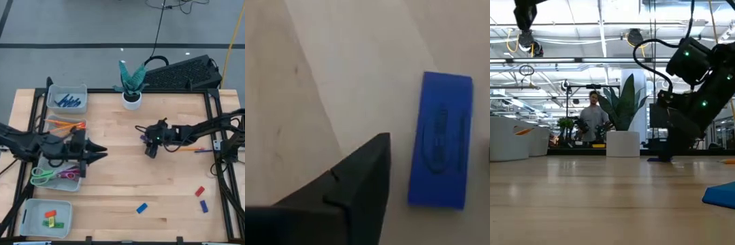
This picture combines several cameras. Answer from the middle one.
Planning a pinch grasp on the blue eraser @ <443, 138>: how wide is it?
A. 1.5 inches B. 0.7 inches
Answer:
B.
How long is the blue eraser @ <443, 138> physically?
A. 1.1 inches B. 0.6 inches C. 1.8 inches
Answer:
C.
